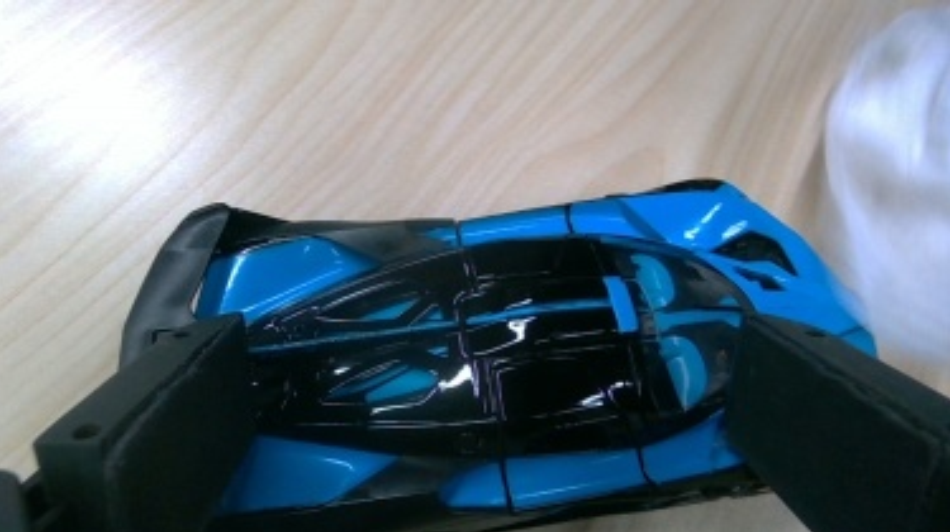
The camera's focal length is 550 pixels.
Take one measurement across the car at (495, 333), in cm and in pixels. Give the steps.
Actual size ≈ 5.7 cm
Opposite edges: (484, 219), (515, 527)
Size in the image = sqrt((515 - 484)^2 + (527 - 219)^2) = 310 px
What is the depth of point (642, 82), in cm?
17.8
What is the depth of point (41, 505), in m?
0.057
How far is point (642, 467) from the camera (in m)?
0.098
